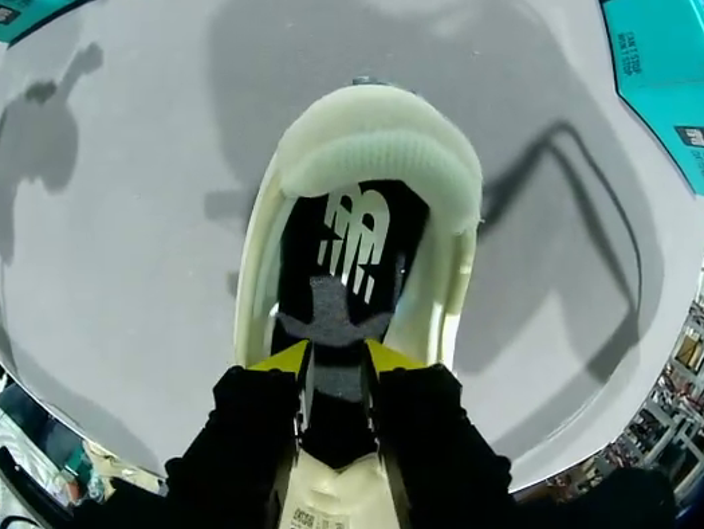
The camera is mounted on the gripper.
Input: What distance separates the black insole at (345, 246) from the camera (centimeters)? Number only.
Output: 12.2
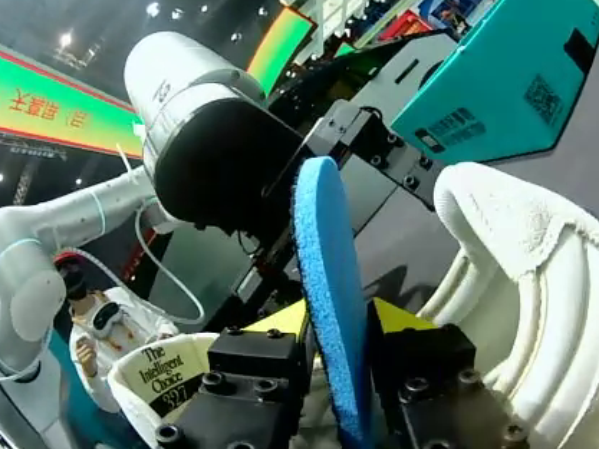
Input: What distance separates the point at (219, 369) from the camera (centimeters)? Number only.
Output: 8.1
